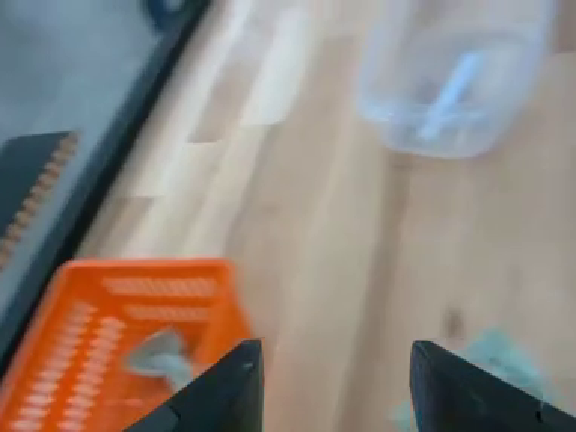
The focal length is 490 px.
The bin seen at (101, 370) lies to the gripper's left.
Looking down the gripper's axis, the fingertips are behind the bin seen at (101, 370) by 15.6 cm.
